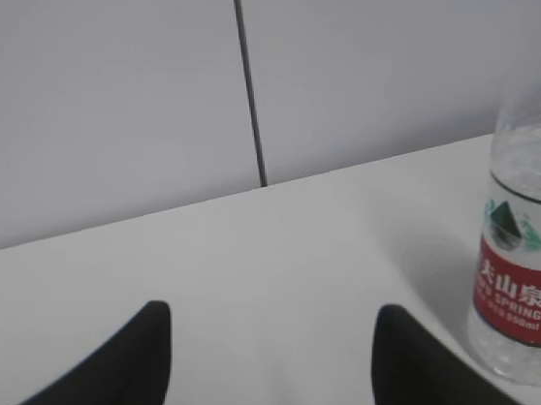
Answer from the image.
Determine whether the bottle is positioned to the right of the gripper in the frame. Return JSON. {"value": true}
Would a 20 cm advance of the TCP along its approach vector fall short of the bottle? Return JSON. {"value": false}
